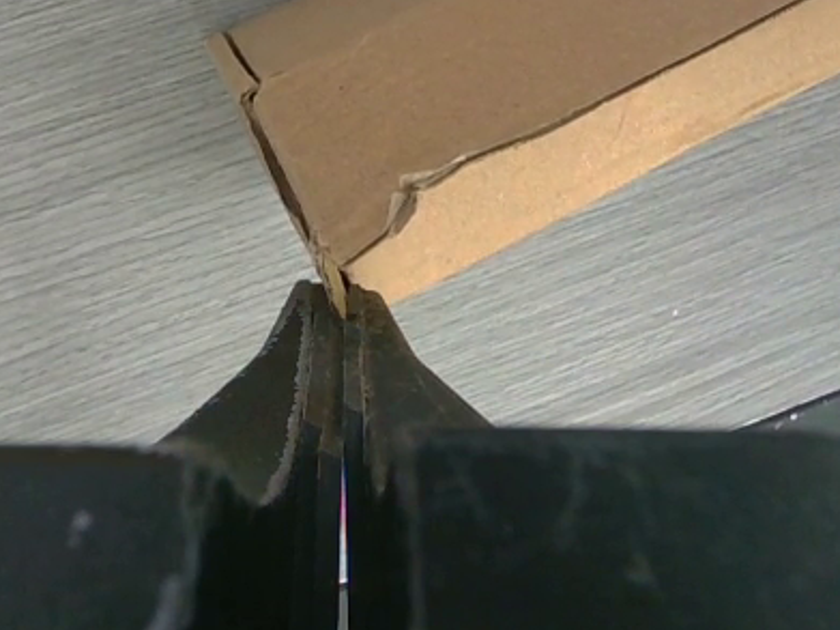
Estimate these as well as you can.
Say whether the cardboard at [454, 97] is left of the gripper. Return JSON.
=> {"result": false}
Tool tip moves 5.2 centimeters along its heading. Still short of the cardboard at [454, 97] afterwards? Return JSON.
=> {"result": false}
